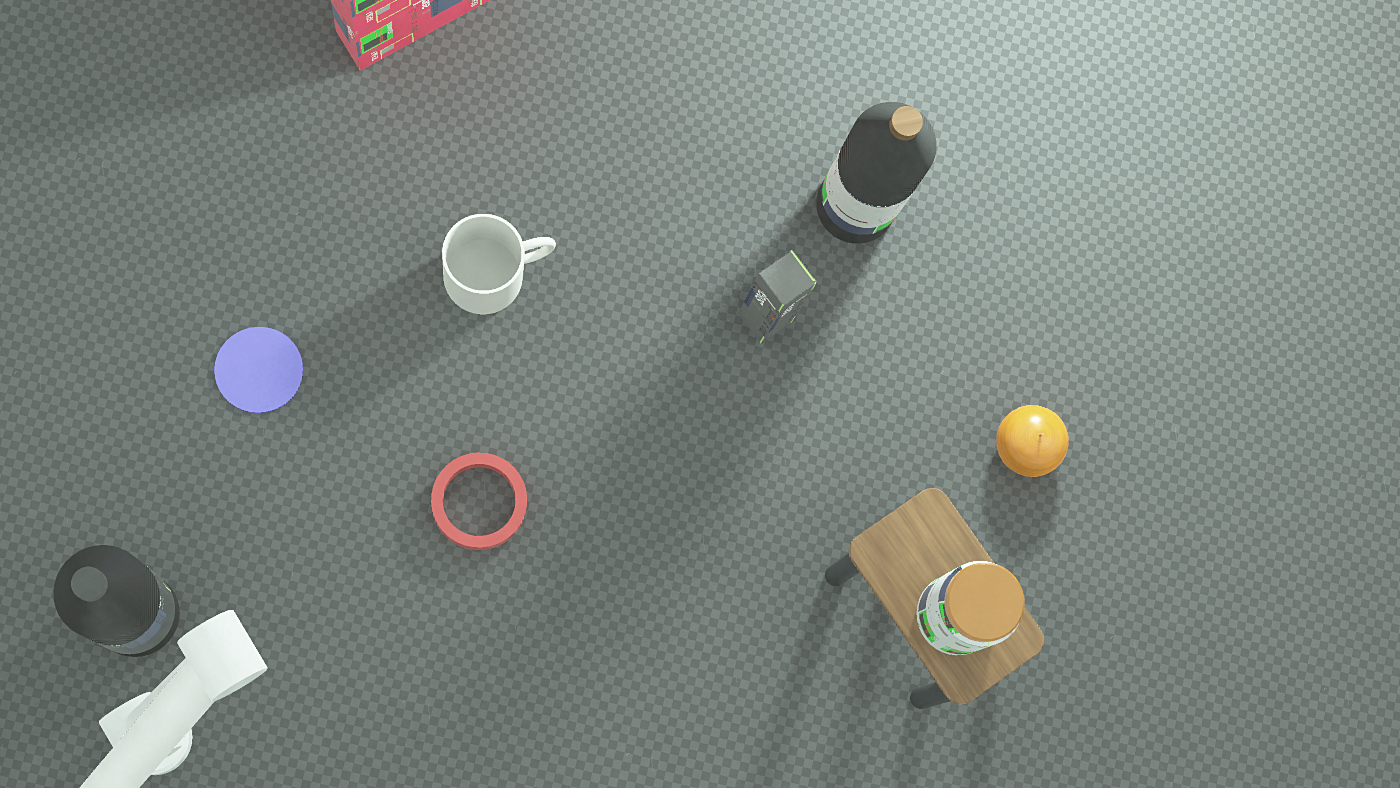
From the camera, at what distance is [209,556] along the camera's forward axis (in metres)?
2.44

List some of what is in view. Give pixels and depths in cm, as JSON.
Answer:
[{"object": "coaster", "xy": [258, 370], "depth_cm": 247.2}, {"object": "bottle", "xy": [876, 172], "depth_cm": 232.6}]

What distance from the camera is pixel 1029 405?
2.50 meters

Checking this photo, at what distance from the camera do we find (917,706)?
8.086 feet

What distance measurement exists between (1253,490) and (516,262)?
837mm

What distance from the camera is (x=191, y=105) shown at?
2.52m

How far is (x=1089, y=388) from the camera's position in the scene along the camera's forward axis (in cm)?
255.9

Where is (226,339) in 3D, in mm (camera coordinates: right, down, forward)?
(-500, -58, 2479)

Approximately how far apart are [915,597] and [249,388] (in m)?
0.73

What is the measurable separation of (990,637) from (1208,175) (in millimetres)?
713

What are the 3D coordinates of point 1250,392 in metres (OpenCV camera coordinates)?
(0.604, -0.002, 2.576)

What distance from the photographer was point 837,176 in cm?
242.4

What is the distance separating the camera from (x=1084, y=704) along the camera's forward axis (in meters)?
2.50

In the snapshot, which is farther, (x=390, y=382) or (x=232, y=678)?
(x=390, y=382)

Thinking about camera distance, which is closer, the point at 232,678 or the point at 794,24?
the point at 232,678

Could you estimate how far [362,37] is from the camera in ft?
8.04

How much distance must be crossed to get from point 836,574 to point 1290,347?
586 mm

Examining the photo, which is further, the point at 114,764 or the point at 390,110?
the point at 390,110
